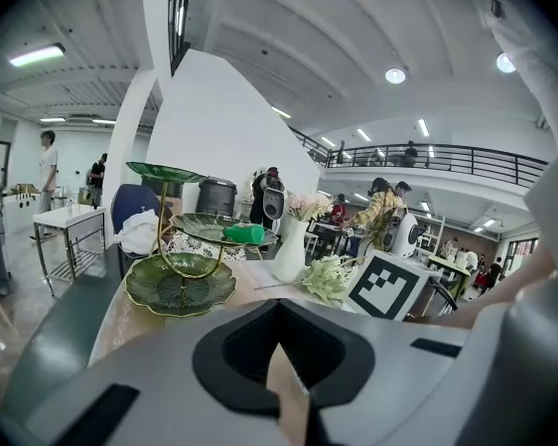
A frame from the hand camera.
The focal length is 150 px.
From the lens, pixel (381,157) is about 441 centimetres away.
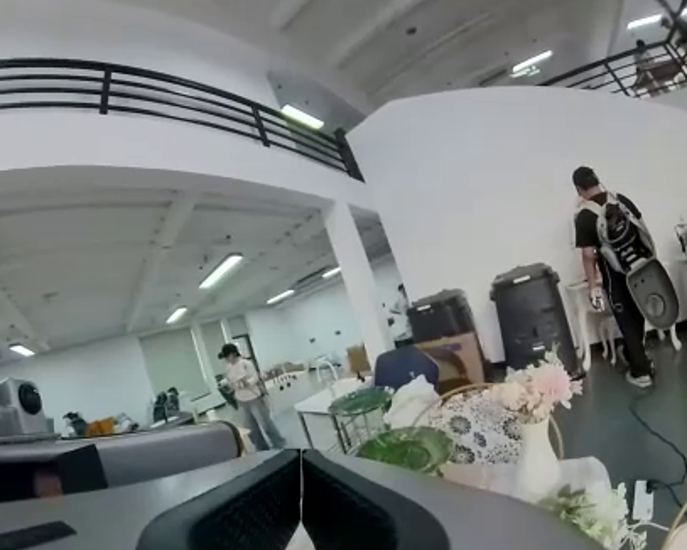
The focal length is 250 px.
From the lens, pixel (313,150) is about 322 centimetres away.
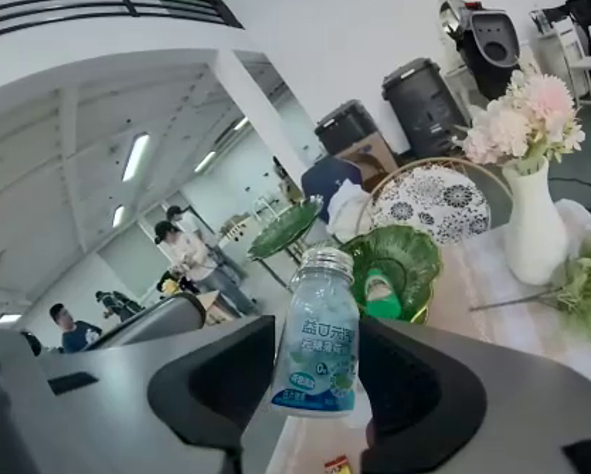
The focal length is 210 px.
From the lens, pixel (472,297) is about 30 centimetres away.
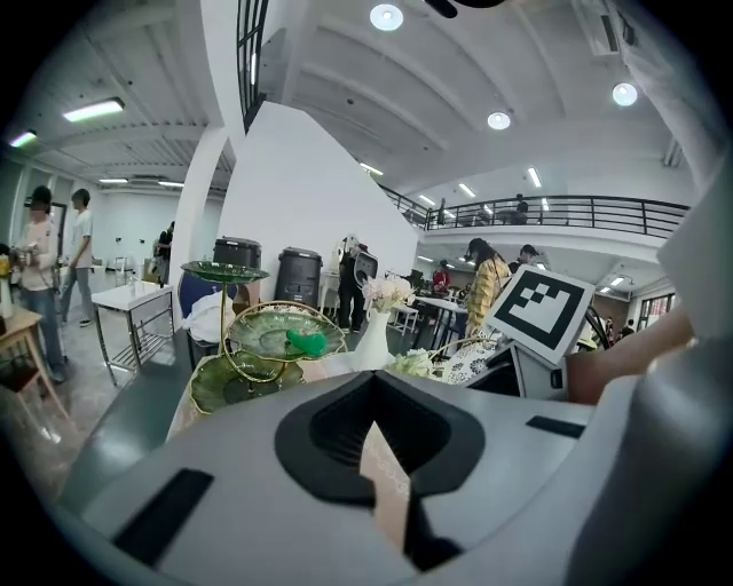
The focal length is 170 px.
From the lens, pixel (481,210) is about 448 centimetres away.
